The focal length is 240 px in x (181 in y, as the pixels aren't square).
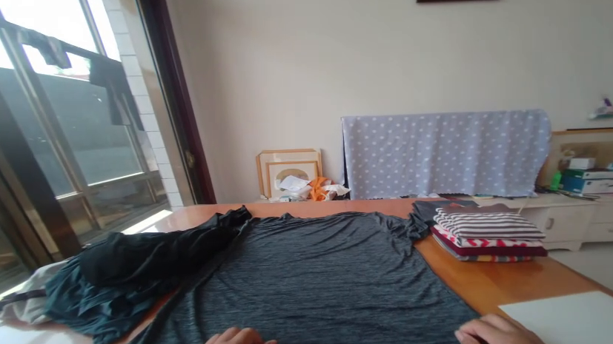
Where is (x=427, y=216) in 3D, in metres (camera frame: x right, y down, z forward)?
(0.379, 0.187, 0.700)

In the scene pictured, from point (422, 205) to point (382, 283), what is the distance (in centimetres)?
40.6

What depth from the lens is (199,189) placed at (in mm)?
1667

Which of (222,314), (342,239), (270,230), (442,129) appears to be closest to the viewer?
(222,314)

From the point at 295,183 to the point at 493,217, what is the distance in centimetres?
135.6

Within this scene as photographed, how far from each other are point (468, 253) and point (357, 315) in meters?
0.323

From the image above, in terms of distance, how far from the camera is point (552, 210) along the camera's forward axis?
1.492m

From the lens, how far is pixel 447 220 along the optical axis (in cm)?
57.5

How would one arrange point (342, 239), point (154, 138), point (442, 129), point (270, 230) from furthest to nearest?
point (154, 138) > point (442, 129) > point (270, 230) > point (342, 239)

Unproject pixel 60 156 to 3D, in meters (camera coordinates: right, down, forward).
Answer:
(-2.468, -0.198, 2.584)

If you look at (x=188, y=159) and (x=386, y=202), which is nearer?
(x=386, y=202)

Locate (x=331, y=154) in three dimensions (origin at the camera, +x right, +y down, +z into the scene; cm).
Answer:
(17.9, -15.5, 165.5)

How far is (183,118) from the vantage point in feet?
4.961

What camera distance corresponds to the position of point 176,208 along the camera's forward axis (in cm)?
178.9

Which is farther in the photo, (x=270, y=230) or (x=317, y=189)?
(x=317, y=189)

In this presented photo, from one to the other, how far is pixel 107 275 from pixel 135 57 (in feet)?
5.117

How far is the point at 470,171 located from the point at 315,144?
1.091 metres

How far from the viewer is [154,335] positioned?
0.391m

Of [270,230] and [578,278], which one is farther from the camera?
[270,230]

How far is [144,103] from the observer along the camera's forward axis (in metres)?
1.541

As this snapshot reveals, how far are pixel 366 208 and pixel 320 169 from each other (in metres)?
0.918

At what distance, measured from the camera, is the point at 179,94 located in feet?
4.778

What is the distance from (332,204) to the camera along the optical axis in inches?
39.48
